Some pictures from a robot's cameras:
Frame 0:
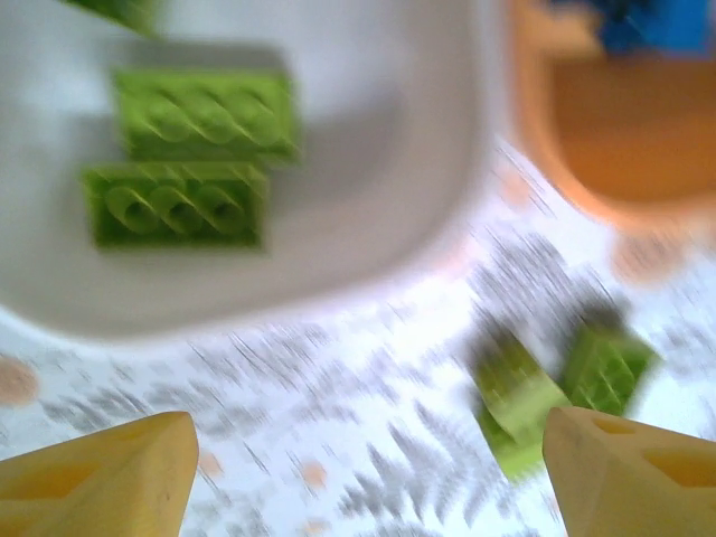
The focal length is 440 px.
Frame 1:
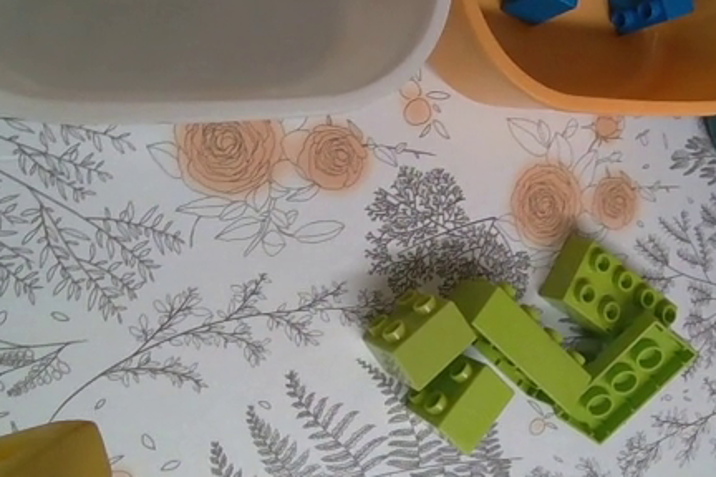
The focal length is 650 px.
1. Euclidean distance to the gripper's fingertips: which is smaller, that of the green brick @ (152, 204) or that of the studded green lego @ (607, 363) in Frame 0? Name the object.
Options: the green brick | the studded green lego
the green brick
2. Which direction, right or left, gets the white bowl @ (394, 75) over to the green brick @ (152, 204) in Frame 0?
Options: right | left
left
